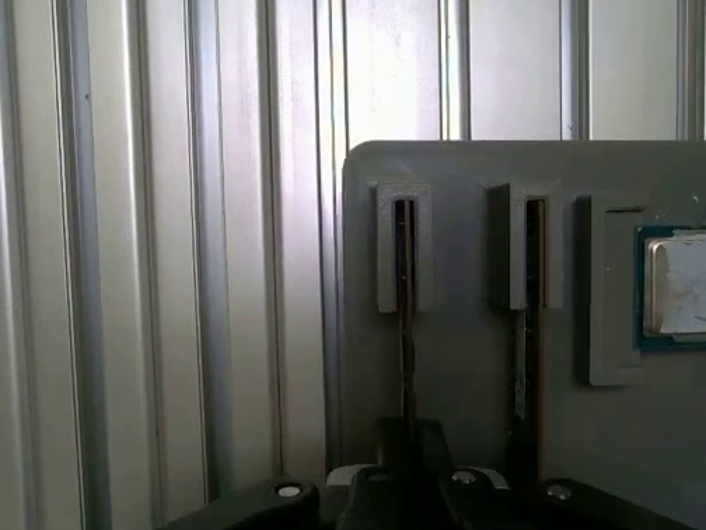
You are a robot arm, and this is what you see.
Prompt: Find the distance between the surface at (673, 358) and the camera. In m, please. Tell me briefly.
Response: The surface at (673, 358) lies at roughly 0.173 m from the camera.

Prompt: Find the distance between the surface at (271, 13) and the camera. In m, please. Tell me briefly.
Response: The surface at (271, 13) lies at roughly 0.172 m from the camera.

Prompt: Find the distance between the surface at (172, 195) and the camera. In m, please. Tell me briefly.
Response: The surface at (172, 195) lies at roughly 0.174 m from the camera.

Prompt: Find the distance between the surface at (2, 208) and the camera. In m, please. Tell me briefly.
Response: The surface at (2, 208) lies at roughly 0.173 m from the camera.

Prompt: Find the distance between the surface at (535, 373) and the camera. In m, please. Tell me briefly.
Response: The surface at (535, 373) lies at roughly 0.157 m from the camera.

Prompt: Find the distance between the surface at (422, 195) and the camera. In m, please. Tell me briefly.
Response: The surface at (422, 195) lies at roughly 0.156 m from the camera.

